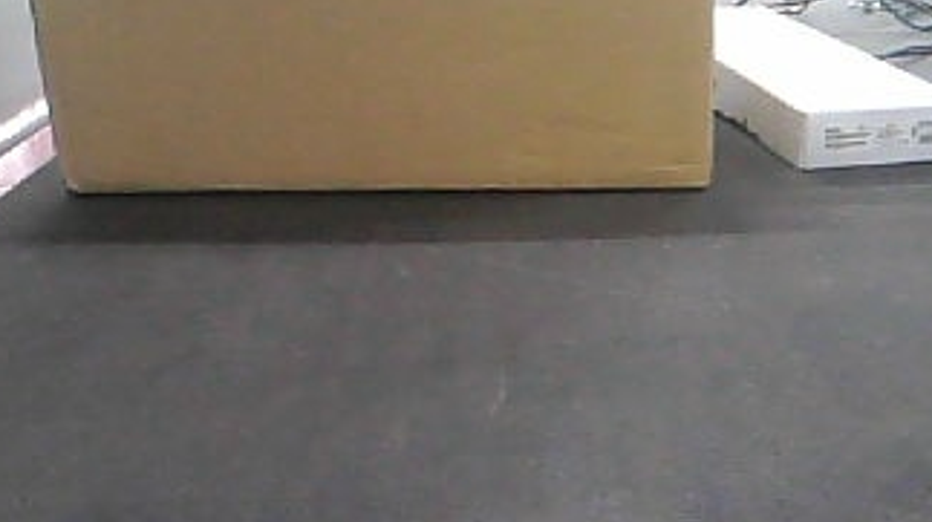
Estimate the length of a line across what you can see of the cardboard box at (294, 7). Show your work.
True size: about 45.0 cm
Edges: (33, 7), (711, 7)
Size in pixels = 711 - 33 = 678 px
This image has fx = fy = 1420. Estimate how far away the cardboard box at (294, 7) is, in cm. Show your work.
Depth = focal length * true size / size in pixels = 1420 * 45.0 / 678 = 94.2 cm
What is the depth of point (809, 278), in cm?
83.4
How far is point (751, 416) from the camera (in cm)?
64.2
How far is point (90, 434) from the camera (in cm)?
62.8
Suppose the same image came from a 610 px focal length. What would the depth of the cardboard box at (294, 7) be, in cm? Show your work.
Depth = focal length * true size / size in pixels = 610 * 45.0 / 678 = 40.5 cm
